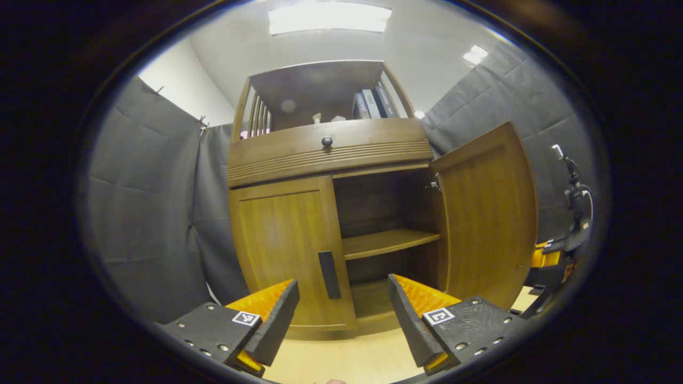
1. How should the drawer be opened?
Grip its round knob and pull it straight out gently.
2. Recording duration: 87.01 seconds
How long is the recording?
The recording is 87.01 seconds long.
3. I need to know which of the brown wooden shoe cabinet at (331, 154) and the black bar handle at (329, 268) is farther from the camera. Use a full sentence.
Of the brown wooden shoe cabinet at (331, 154) and the black bar handle at (329, 268), the camera is farther from the brown wooden shoe cabinet.
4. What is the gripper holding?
Nothing
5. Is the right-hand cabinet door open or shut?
Open
6. Going by depth from the camera, is the inner shelf at (389, 242) the nearer one relative to pixel (389, 79)?
Yes
